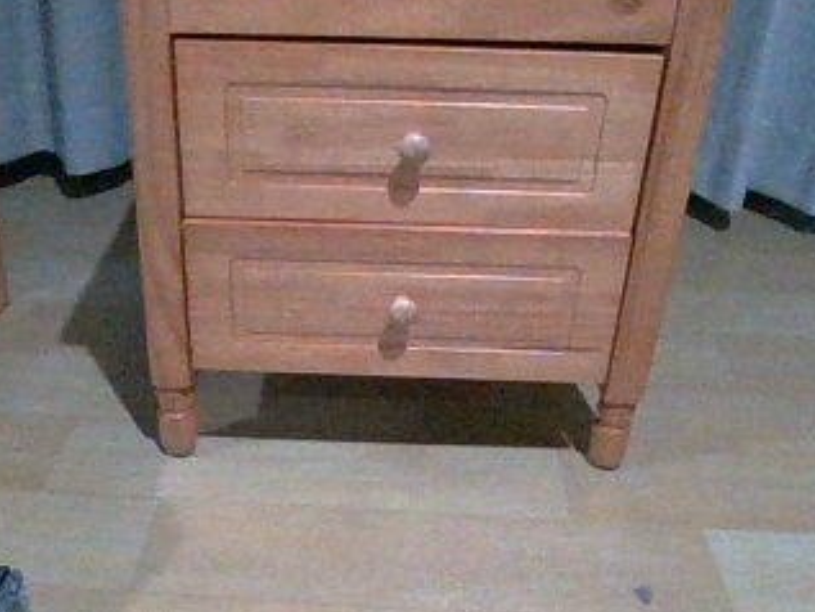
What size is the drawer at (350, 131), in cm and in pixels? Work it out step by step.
Physical span ≈ 36.2 cm
Edges: (180, 125), (645, 143)
Span in pixels = √((645 - 180)² + (143 - 125)²) = 465 px
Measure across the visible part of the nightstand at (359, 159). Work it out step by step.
Physical span ≈ 43.3 cm
Edges: (135, 153), (690, 169)
Span in pixels = √((690 - 135)² + (169 - 153)²) = 555 px
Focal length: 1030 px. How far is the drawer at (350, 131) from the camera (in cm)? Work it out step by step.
Depth = focal length · physical span / span in pixels = 1030 · 36.2 / 465 = 80.2 cm
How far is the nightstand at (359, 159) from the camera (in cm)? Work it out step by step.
Depth = focal length · physical span / span in pixels = 1030 · 43.3 / 555 = 80.4 cm
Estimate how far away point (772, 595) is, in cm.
82.3
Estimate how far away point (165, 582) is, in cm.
82.3
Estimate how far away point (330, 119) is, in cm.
79.8
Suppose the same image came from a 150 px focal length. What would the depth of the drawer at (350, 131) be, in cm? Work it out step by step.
Depth = focal length · physical span / span in pixels = 150 · 36.2 / 465 = 11.7 cm
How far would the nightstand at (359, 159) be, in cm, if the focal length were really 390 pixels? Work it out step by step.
Depth = focal length · physical span / span in pixels = 390 · 43.3 / 555 = 30.4 cm
